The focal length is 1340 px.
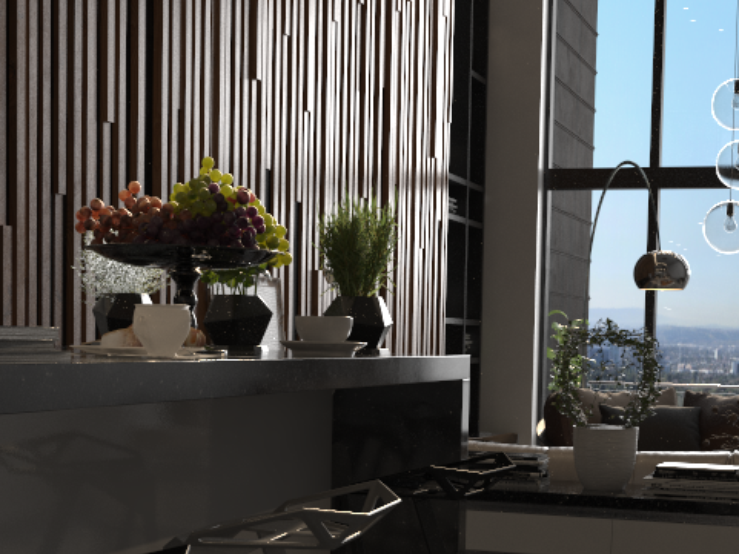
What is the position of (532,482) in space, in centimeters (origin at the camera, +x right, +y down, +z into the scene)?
(54, 68, 439)

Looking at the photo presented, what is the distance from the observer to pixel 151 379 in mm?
1627

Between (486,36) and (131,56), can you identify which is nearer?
(131,56)

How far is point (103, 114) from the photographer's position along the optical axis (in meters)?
5.13

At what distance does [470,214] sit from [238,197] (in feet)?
26.5

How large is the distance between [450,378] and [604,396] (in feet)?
20.1

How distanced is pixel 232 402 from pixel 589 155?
8332 mm

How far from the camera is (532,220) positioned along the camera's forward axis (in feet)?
34.0

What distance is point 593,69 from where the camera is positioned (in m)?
10.5

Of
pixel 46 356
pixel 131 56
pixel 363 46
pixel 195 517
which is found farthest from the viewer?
pixel 363 46

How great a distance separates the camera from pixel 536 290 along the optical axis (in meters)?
10.4

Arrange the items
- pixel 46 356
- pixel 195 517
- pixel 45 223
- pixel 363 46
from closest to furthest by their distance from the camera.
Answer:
pixel 46 356
pixel 195 517
pixel 45 223
pixel 363 46

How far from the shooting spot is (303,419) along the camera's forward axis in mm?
2790

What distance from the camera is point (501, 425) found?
10.4 meters

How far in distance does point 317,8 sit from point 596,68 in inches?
159

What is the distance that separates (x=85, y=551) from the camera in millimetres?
2023

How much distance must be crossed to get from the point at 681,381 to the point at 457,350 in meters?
1.76

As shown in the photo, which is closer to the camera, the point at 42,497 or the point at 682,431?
the point at 42,497

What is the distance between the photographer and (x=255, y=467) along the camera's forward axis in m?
2.58

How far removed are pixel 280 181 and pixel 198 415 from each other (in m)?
4.28

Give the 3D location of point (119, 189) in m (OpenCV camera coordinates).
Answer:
(-0.93, -0.32, 5.19)

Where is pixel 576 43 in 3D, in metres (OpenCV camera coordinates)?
(1.61, -1.79, 10.58)

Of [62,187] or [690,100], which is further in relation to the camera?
[690,100]
